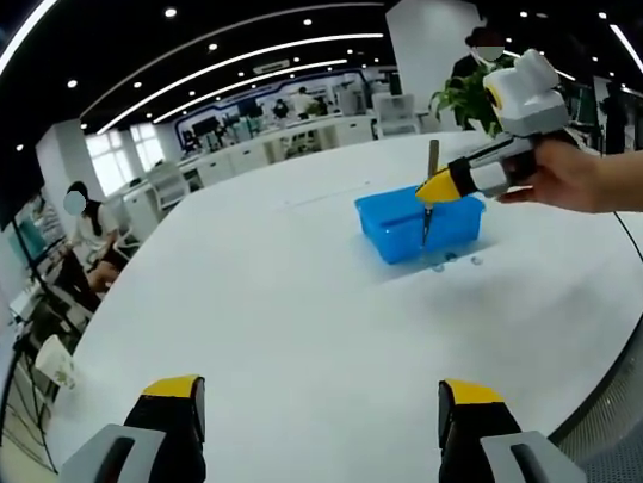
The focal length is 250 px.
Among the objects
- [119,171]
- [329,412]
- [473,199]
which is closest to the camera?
[329,412]

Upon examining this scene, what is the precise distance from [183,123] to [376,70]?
459.0 centimetres

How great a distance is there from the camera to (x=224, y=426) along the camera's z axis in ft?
0.554

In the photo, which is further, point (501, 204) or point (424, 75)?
point (424, 75)

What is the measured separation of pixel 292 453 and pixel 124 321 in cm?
38.0

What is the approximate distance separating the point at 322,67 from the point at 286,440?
19.816 feet

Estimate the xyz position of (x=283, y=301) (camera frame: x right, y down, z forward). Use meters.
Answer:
(-0.047, 0.074, 0.303)

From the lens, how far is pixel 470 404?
6.7cm

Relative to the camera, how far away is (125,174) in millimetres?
4049

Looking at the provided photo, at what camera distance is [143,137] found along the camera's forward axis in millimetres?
4465

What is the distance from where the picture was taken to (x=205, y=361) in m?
0.238

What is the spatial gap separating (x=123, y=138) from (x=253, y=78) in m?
3.207

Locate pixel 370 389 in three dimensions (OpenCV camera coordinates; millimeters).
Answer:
(41, 123, 182)

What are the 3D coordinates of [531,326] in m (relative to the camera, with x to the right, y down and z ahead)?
(0.213, 0.081, 0.178)

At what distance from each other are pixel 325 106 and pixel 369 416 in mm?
5574

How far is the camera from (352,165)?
2.519 feet

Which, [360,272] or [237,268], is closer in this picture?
[360,272]

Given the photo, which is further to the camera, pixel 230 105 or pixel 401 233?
pixel 230 105

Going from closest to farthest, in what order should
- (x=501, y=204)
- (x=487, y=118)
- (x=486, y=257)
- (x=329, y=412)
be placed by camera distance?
(x=329, y=412), (x=486, y=257), (x=501, y=204), (x=487, y=118)

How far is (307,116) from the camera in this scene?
4.869 meters

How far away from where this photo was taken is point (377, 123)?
8.083 feet

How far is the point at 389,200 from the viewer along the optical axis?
0.392m

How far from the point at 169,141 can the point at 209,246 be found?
608.2cm
